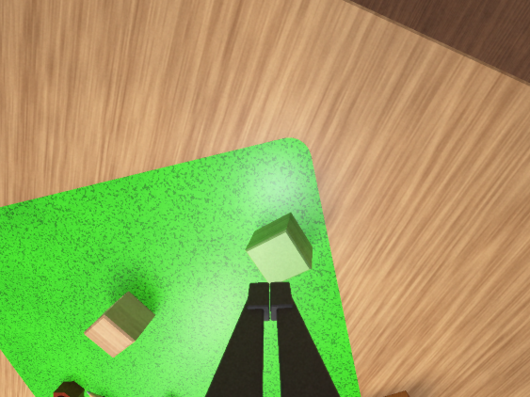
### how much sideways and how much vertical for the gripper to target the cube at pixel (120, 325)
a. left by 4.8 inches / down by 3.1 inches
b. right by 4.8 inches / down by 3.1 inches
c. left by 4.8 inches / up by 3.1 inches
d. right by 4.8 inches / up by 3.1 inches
a

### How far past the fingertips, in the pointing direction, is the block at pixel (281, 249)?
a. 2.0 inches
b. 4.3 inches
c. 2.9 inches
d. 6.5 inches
a

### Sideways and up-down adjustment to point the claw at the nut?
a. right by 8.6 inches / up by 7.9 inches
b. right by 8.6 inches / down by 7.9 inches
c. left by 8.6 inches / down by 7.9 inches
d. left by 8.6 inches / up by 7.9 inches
c

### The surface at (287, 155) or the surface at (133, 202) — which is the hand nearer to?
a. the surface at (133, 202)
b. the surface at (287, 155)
b

